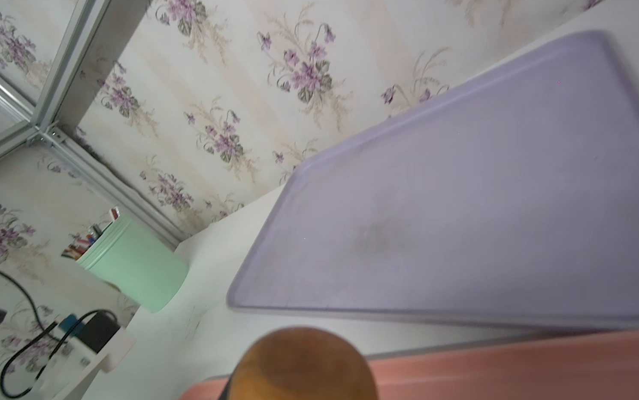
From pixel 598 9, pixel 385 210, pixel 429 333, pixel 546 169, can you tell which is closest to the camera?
pixel 429 333

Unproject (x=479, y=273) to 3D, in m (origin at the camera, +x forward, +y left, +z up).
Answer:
(0.201, -0.104, -0.045)

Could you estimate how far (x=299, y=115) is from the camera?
0.49 m

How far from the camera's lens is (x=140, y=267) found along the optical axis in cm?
46.9

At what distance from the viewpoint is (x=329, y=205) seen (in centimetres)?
37.4

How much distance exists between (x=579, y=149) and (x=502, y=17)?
0.761ft

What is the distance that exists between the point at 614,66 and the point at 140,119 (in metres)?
0.68

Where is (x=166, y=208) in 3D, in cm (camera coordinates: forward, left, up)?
(70.3, 39.4, -2.0)

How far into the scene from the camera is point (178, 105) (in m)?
0.53

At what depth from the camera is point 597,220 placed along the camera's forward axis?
0.18 m

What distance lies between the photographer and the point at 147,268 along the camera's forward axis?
477 mm

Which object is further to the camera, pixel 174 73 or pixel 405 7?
pixel 174 73

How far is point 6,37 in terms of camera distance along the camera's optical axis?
0.50 metres

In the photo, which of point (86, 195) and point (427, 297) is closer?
point (427, 297)

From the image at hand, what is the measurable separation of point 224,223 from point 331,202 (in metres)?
0.31

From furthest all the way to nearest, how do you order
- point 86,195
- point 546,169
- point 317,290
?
point 86,195 → point 317,290 → point 546,169

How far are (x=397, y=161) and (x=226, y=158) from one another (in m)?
0.36

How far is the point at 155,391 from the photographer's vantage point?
33.2 cm

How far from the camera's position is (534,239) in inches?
7.71

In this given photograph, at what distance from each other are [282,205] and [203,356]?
0.741 feet

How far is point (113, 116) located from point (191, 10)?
295mm

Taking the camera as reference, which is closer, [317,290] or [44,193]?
[317,290]

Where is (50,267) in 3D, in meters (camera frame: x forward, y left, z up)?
(0.525, 0.544, -0.126)
